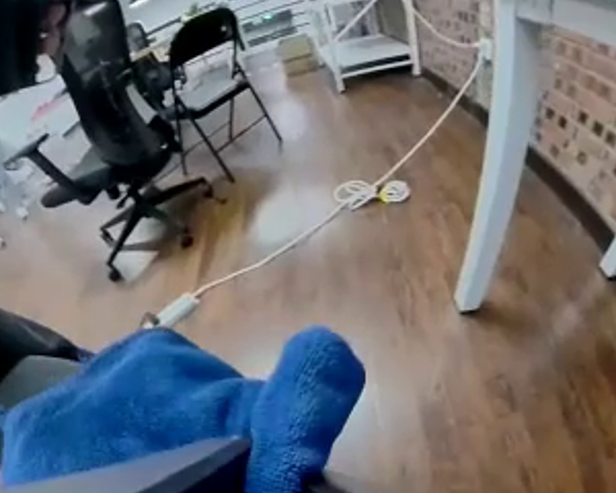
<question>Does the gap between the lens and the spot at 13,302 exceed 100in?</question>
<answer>No.</answer>
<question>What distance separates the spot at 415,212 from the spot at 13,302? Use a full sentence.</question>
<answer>The real-world distance between the spot at 415,212 and the spot at 13,302 is approximately 88.3in.</answer>
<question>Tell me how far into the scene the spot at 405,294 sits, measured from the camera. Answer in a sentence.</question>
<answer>The distance between the camera and the spot at 405,294 comes out to 35.3in.</answer>
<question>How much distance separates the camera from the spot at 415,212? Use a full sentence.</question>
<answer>The z-distance from the camera to the spot at 415,212 is 44.8in.</answer>
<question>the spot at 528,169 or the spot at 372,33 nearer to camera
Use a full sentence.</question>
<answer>When the spot at 528,169 and the spot at 372,33 are compared by distance to the camera, the closer is the spot at 528,169.</answer>
